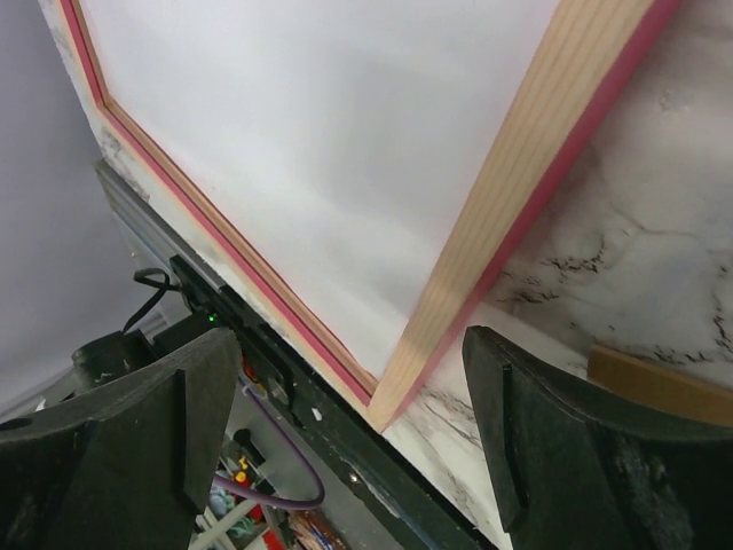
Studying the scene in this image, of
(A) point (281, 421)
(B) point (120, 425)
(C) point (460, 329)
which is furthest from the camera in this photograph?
(A) point (281, 421)

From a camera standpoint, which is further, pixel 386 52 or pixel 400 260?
pixel 400 260

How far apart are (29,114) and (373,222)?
0.488 meters

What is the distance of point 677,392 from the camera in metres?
0.119

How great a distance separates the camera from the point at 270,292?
28.7 cm

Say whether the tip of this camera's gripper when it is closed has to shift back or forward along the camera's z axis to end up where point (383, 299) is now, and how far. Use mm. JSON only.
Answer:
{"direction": "forward", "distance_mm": 61}

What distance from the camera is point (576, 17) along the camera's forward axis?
3.17 inches

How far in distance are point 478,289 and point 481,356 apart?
0.073ft

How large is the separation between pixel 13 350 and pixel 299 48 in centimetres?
66.5

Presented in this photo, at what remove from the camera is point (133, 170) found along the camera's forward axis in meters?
0.434

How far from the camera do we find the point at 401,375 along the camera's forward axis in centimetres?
19.4

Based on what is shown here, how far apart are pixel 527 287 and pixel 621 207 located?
0.136ft

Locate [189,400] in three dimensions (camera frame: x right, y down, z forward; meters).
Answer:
(-0.043, 0.029, 0.106)

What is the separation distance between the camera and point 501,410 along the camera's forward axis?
0.111 metres

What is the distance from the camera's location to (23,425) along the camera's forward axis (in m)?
0.072

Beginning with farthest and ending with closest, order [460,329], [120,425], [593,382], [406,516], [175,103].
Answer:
[406,516]
[175,103]
[460,329]
[593,382]
[120,425]

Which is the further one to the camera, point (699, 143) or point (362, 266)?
point (362, 266)

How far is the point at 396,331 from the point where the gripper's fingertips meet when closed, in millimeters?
68

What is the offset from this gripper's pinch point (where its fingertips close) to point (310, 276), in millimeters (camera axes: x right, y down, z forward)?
(-27, -20, 105)

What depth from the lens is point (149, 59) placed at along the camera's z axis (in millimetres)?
274

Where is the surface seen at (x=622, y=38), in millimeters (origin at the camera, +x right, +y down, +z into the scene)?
(43, -41, 76)

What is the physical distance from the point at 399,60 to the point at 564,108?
64 mm

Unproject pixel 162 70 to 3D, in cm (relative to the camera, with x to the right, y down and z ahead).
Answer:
(-12.6, -12.5, 26.9)

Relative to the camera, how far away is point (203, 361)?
0.115 metres

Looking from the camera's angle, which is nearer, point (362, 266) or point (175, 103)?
point (362, 266)

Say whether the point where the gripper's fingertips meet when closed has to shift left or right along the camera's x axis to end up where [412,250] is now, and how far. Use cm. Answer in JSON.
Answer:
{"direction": "right", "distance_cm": 2.3}

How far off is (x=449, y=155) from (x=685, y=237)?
67 mm
